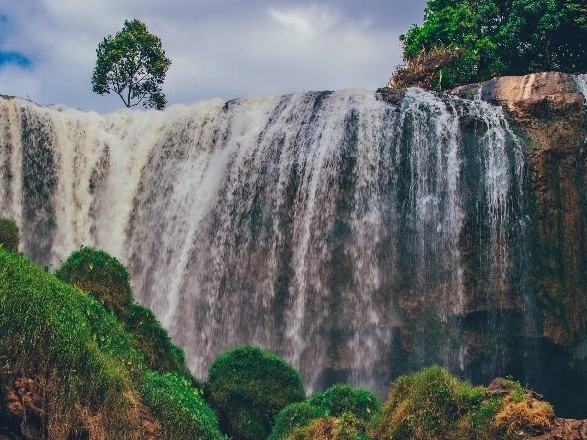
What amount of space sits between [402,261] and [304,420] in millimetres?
8125

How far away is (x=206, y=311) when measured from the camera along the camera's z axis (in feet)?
63.1

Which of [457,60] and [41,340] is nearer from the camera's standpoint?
[41,340]

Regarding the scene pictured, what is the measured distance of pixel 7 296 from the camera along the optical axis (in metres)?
9.18

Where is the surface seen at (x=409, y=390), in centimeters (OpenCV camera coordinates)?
(159, 234, 1044)

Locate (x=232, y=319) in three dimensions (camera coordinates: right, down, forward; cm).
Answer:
(-154, 252, 1902)

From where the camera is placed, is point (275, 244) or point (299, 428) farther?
point (275, 244)

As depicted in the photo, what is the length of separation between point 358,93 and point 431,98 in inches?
80.8

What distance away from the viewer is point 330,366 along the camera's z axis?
18.3 m

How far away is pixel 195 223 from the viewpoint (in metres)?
20.5

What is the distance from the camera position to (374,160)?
764 inches

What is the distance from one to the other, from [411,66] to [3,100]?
13.2 m

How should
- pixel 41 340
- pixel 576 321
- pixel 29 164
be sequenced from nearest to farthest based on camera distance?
pixel 41 340 → pixel 576 321 → pixel 29 164

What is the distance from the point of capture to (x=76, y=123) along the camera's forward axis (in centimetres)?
2367

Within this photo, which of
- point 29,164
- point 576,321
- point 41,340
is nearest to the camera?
point 41,340

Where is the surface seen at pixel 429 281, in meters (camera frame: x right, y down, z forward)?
(3.30, 1.47, 18.32)

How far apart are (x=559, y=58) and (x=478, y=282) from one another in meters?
11.9

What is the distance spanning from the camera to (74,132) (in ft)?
77.0

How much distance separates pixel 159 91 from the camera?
3699 cm

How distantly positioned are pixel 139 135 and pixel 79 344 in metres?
15.1

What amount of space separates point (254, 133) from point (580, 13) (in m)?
12.0

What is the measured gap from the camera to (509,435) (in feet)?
31.1

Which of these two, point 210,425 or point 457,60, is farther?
point 457,60
